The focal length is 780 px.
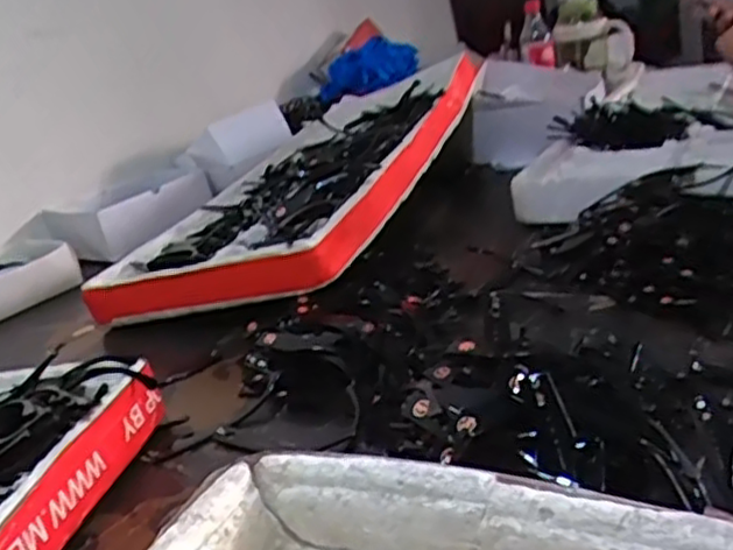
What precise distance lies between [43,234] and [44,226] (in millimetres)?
13

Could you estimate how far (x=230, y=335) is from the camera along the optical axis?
2.825 ft

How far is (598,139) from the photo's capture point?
1.07m

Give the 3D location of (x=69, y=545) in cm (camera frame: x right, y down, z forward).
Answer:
(-21.8, 19.9, 57.2)

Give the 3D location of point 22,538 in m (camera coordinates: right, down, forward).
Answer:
(-0.229, 0.176, 0.519)

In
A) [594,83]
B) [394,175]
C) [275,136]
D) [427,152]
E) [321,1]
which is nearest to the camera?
[394,175]

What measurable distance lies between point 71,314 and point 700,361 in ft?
2.55

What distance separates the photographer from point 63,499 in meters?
0.56

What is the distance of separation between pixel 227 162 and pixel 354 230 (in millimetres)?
473

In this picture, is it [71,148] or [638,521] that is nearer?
[638,521]

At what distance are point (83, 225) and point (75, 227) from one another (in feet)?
0.06

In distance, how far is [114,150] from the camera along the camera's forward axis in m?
1.29

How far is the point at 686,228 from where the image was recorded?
0.77m

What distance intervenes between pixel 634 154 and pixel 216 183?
68.1cm

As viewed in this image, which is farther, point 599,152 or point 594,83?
point 594,83

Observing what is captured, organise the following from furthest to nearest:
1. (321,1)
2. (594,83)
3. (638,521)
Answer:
(321,1)
(594,83)
(638,521)

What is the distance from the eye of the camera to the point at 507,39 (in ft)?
4.76

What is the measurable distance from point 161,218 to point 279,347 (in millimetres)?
599

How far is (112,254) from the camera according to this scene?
3.947ft

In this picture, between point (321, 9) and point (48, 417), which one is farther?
point (321, 9)

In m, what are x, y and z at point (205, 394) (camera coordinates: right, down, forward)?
(-0.154, 0.114, 0.746)

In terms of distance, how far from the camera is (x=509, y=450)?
1.603ft

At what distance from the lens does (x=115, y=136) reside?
128.0 centimetres
